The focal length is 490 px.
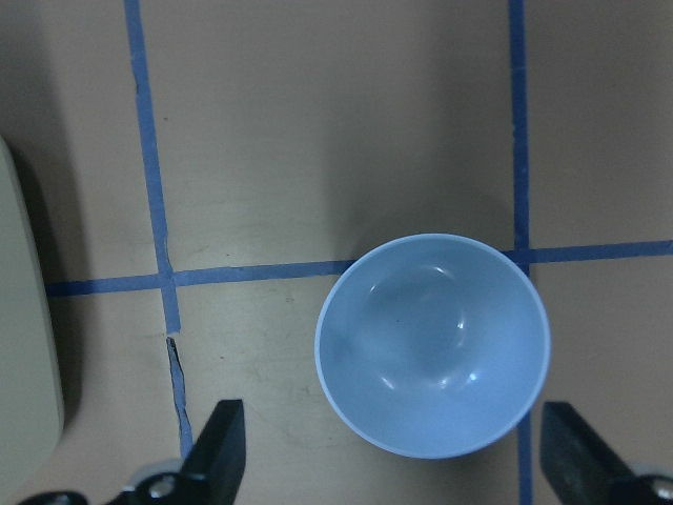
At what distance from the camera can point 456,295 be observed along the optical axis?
317 millimetres

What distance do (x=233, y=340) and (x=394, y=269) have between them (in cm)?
12.3

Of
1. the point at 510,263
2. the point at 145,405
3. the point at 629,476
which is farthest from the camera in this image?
the point at 145,405

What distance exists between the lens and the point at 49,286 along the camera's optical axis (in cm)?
33.3

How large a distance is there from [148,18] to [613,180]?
0.316 meters

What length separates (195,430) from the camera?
351 mm

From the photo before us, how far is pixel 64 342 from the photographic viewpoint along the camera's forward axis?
0.340m

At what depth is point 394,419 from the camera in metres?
0.304

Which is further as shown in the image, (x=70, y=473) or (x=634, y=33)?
(x=70, y=473)

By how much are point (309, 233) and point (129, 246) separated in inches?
4.79

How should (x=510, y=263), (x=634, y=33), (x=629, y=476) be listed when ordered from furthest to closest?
(x=634, y=33) → (x=510, y=263) → (x=629, y=476)

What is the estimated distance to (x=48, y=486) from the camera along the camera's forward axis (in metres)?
0.359

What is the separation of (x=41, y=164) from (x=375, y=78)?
226mm

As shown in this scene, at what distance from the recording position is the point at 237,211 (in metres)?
0.324

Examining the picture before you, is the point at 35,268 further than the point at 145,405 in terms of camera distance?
No

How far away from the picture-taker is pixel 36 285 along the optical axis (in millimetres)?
309

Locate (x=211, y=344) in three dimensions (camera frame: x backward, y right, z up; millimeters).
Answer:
(-340, -89, -63)

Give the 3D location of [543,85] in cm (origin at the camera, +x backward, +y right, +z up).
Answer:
(-31.0, 13.0, 10.7)

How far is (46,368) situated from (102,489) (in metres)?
0.111

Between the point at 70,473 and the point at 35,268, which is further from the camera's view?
the point at 70,473

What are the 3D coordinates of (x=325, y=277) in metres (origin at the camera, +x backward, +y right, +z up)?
(-0.332, -0.009, -0.015)

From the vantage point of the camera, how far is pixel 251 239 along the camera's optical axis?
0.328m

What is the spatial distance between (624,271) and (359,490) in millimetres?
242
